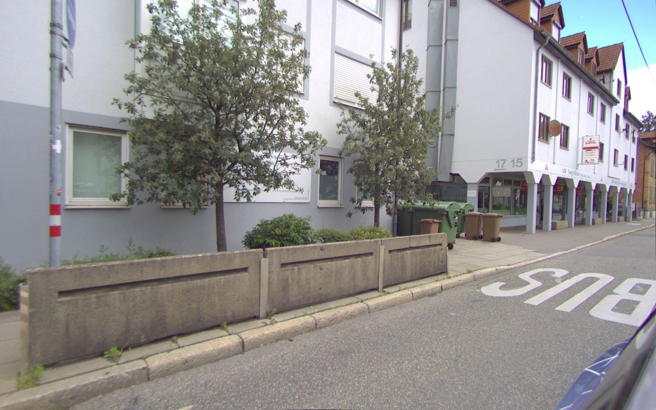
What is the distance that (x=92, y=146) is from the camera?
20.4 ft

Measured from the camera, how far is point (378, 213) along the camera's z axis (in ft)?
35.8

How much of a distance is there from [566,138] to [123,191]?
2239 centimetres

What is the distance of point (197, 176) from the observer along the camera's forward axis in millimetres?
6057

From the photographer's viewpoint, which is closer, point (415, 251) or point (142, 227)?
point (415, 251)

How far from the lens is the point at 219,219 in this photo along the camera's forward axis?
6.23 metres

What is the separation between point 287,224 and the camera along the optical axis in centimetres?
640

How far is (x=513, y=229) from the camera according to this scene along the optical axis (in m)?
18.2

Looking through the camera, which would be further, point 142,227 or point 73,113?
point 142,227

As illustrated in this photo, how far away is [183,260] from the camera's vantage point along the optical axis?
7.00 m

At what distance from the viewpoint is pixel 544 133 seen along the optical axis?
56.0 ft

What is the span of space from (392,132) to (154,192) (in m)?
6.04

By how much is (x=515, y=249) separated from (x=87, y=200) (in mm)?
11477

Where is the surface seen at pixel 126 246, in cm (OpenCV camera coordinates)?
(-329, 74, 568)

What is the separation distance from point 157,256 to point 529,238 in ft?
45.9

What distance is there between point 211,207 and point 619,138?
33.6m

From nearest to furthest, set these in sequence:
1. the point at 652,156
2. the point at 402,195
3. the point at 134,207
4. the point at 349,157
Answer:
the point at 134,207 < the point at 402,195 < the point at 349,157 < the point at 652,156

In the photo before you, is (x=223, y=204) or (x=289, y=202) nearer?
(x=223, y=204)

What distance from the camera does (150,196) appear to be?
569cm

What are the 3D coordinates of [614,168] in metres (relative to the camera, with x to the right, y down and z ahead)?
(22.79, -2.42, 26.54)

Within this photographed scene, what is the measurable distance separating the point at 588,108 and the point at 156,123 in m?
25.7

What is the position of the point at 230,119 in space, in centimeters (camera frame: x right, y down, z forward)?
(-156, -131, 568)

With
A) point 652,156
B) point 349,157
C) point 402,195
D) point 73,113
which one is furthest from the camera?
point 652,156
